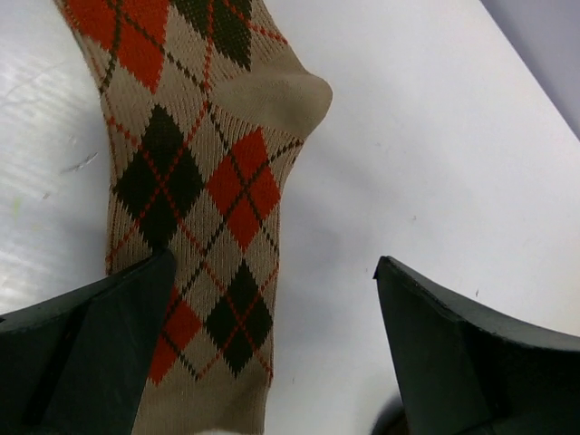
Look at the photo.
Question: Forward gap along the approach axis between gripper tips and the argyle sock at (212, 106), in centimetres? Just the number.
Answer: 4.0

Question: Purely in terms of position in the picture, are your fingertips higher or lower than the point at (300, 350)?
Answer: higher

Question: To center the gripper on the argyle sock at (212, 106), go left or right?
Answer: left

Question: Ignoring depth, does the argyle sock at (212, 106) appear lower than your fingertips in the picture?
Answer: no

